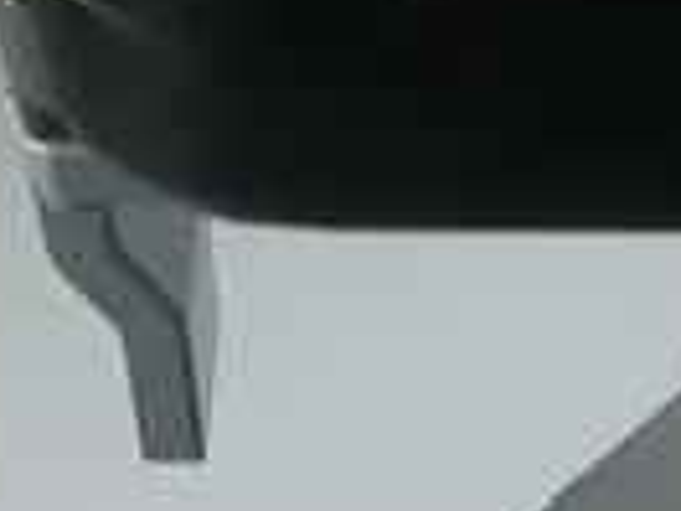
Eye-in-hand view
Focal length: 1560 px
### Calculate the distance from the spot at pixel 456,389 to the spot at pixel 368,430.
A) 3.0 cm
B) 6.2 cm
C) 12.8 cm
A

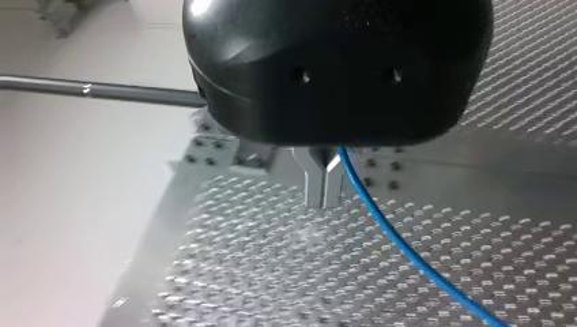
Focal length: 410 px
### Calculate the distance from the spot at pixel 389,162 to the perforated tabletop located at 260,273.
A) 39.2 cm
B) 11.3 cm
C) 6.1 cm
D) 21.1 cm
D

